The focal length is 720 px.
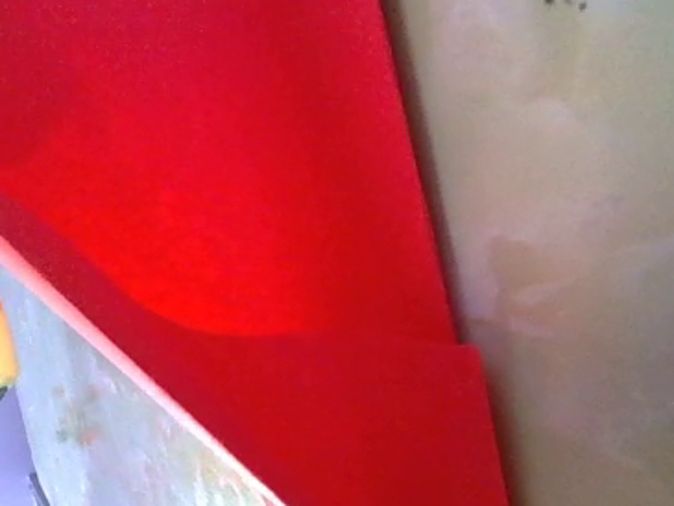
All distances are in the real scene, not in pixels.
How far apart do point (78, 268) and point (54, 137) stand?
0.52 inches

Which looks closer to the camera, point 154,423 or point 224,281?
point 224,281

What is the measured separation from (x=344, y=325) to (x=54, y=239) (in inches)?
1.20

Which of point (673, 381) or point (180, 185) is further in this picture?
point (180, 185)

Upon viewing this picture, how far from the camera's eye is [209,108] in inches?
3.00

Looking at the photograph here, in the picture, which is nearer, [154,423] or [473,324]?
[473,324]

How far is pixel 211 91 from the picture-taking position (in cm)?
7.6

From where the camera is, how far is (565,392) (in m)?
0.064

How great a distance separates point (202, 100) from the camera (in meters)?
0.076

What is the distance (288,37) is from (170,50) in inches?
0.48

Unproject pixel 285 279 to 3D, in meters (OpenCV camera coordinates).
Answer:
(-0.005, 0.003, 0.077)

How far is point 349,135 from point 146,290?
26mm

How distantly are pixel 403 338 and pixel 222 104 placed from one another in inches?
1.20

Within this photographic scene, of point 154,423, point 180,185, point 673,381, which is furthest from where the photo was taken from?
point 154,423

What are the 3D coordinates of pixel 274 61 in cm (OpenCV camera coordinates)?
(-0.6, -1.9, 7.6)

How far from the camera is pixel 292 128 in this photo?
0.076m

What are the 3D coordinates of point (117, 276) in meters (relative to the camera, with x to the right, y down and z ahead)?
(-0.023, 0.002, 0.075)

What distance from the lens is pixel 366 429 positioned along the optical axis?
7.6 centimetres

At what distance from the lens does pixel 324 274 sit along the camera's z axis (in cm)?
7.6

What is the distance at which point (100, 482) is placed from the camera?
0.315 metres

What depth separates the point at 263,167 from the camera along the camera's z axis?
76 mm

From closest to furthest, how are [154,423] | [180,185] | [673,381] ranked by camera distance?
[673,381]
[180,185]
[154,423]
